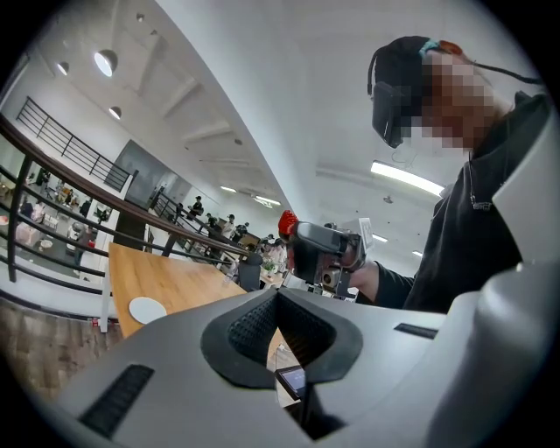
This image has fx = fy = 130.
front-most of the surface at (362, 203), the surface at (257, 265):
the surface at (257, 265)
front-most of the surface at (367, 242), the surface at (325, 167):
the surface at (367, 242)
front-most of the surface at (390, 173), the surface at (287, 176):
the surface at (390, 173)
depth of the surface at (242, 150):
3.26m
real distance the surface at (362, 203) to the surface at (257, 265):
2.80m
